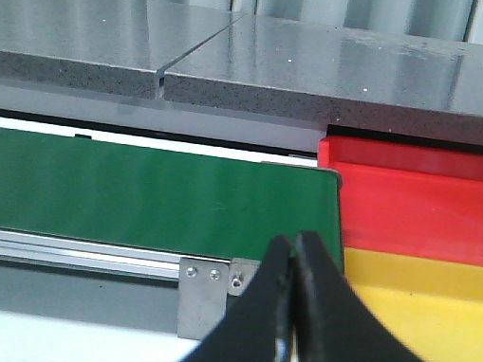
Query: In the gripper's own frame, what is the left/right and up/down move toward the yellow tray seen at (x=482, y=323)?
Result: Correction is 15 cm to the right and 20 cm down.
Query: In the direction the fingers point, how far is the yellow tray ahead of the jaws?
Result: That'd be 21 cm.
